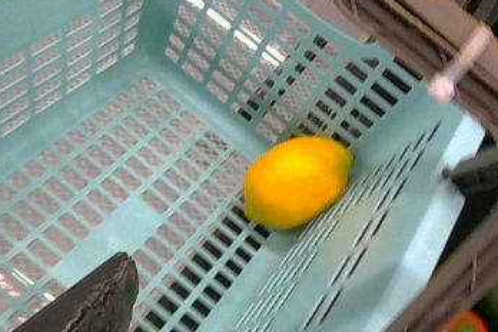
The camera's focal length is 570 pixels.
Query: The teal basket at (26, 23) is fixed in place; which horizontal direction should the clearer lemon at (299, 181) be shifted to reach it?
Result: Left
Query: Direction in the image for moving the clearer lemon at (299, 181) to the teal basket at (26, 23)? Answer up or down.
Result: Up
